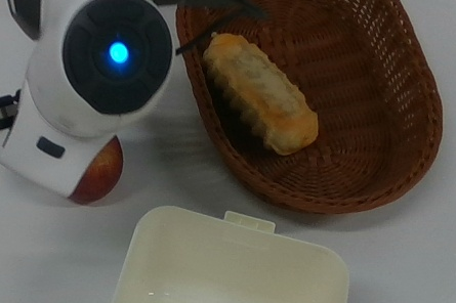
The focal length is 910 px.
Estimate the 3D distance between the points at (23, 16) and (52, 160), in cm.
12.9
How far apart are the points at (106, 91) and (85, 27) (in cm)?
4.0
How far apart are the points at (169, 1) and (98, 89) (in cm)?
11.1
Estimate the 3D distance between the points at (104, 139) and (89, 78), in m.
0.143
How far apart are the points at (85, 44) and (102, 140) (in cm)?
15.3
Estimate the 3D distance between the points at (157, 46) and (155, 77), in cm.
1.8
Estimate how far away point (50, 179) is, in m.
0.702
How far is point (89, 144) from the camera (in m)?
0.693
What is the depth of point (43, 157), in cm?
69.6
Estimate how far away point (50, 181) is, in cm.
70.3
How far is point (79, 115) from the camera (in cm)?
57.7
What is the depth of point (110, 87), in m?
0.554
